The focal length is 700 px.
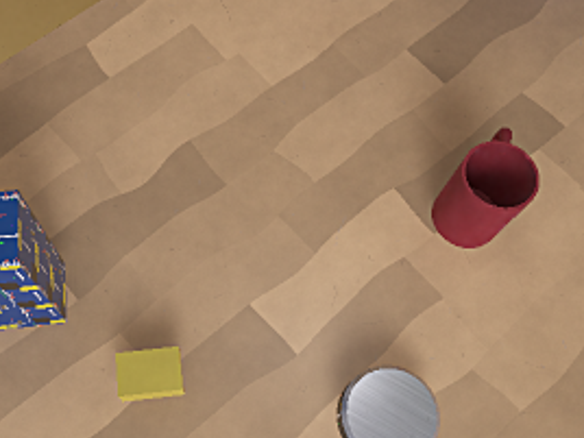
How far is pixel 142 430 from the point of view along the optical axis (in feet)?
1.980

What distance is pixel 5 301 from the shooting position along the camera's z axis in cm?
55.0

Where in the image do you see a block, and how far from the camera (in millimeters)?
[149,373], 593 millimeters

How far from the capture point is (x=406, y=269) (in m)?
0.689

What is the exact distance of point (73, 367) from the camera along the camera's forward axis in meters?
0.618

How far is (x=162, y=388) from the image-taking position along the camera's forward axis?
589mm

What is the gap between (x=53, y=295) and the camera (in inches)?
23.01

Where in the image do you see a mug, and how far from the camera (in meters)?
[491, 181], 0.702 meters

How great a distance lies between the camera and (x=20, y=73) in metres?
0.732

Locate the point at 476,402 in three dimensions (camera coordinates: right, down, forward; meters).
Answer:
(0.165, 0.168, 0.645)

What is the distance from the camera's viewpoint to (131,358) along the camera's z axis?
597 mm
